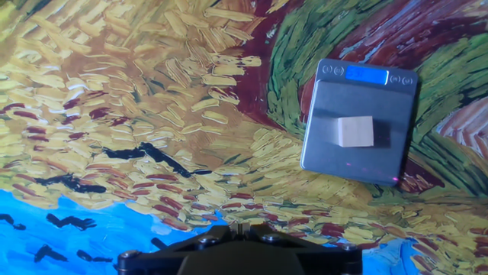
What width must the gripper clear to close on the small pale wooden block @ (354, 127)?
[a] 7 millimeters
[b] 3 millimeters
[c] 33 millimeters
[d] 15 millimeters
c
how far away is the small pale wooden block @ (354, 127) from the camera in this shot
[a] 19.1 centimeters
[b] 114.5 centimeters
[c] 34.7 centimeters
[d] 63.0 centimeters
c
